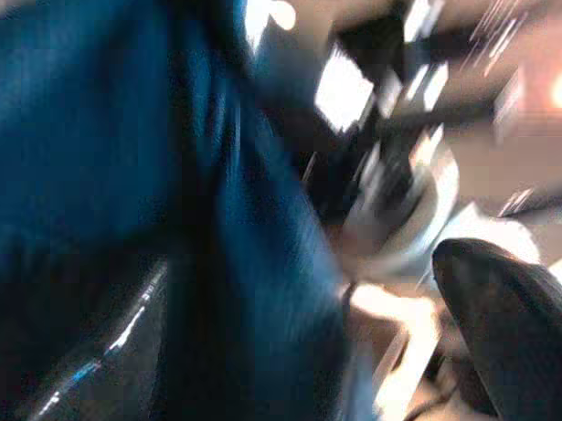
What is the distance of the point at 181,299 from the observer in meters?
0.081

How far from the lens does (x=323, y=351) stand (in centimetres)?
8.6

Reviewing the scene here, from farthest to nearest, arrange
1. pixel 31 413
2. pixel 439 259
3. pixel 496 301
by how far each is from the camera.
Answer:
1. pixel 439 259
2. pixel 496 301
3. pixel 31 413

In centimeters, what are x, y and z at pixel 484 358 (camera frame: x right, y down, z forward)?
(4.2, 3.0, 7.5)

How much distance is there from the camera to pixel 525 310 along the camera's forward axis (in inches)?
2.52

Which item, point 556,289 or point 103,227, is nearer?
point 556,289

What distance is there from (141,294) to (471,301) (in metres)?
0.069

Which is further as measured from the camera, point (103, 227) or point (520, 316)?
point (103, 227)

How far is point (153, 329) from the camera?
0.233 feet

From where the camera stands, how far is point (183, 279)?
0.265ft

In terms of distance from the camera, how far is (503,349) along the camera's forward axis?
0.069 metres

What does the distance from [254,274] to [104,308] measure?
3.4 centimetres

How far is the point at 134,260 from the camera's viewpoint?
0.074 meters

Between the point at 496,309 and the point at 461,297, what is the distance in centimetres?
1.3

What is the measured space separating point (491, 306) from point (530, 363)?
0.53 inches

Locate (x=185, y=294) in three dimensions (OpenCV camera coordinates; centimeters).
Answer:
(-2.1, 1.9, 8.2)

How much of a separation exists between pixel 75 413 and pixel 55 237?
4.5 cm

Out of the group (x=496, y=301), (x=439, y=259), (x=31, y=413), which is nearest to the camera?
(x=31, y=413)

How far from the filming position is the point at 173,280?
7.8cm

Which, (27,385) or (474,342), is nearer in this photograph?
(27,385)

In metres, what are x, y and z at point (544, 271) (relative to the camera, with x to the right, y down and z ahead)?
(0.051, 0.012, 0.071)

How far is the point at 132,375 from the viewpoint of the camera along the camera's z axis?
6.7 cm
